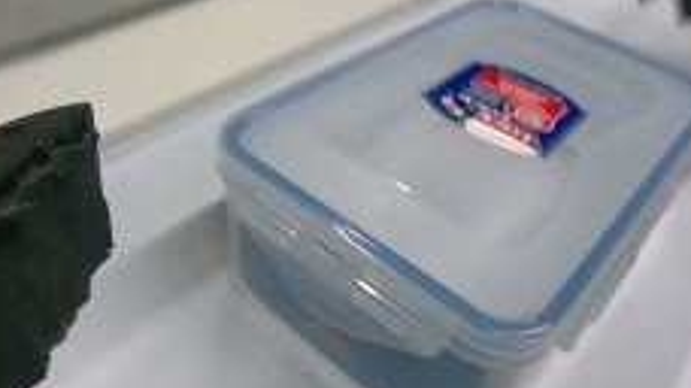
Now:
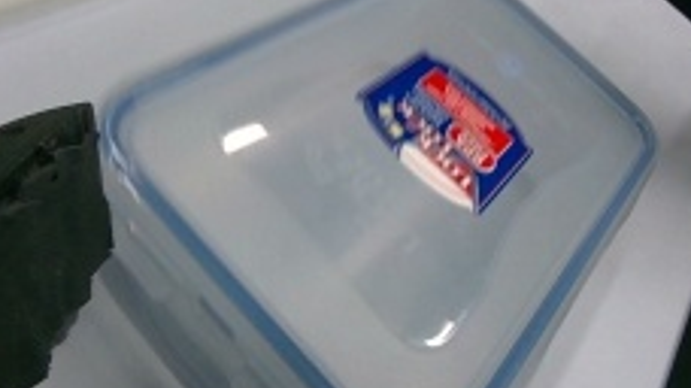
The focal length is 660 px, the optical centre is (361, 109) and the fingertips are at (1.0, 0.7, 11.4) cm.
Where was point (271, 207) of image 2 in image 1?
[363, 172]
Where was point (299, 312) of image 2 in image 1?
[395, 233]
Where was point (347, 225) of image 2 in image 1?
[427, 176]
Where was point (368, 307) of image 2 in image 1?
[454, 226]
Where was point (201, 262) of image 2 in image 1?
[314, 210]
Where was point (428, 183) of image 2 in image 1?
[494, 142]
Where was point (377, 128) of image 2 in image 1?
[441, 112]
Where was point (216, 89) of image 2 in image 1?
[309, 106]
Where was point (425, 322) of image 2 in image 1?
[507, 232]
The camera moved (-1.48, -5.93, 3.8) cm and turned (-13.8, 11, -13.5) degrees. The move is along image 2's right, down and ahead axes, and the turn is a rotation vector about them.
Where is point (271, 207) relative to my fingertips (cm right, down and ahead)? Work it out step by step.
In image 1: (363, 172)
Lens distortion: small
Corrected for the turn = (363, 172) rotated by (13.8, -11, 13.5) degrees = (239, -4)
Disparity in y = -4 - 207 = -211 px
Pixels from centre = -4 - 109 = -113 px
Depth = (focal length * move down - pixels from centre * move ahead) / disparity = (660 * (-5.93) - (-113) * 3.8) / (-211) = (-3913.8 - (-429.4)) / (-211) = -3484.4 / (-211) = 16.5 cm
Right of the camera = (x - centre x) * depth / focal length = (271 - 361) * 16.5 / 660 = -2.2 cm
Down from the camera = (y - centre y) * depth / focal length = (207 - 109) * 16.5 / 660 = 2.5 cm
From the fingertips = (right, down, depth) - fingertips = (-2.2, 2.5, 16.5) - (1.0, 0.7, 11.4) = (-3.2, 1.8, 5.1) cm
Would closing now pinch that exact spot? no
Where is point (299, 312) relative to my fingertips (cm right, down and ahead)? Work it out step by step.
In image 1: (395, 233)
Lens distortion: small
Corrected for the turn = (395, 233) rotated by (13.8, -11, 13.5) degrees = (257, 64)
Disparity in y = 64 - 312 = -248 px
Pixels from centre = 64 - 109 = -45 px
Depth = (focal length * move down - pixels from centre * move ahead) / disparity = (660 * (-5.93) - (-45) * 3.8) / (-248) = (-3913.8 - (-171)) / (-248) = -3742.8 / (-248) = 15.1 cm
Right of the camera = (x - centre x) * depth / focal length = (299 - 361) * 15.1 / 660 = -1.4 cm
Down from the camera = (y - centre y) * depth / focal length = (312 - 109) * 15.1 / 660 = 4.6 cm
From the fingertips = (right, down, depth) - fingertips = (-1.4, 4.6, 15.1) - (1.0, 0.7, 11.4) = (-2.4, 3.9, 3.7) cm
Would closing now pinch that exact spot? no
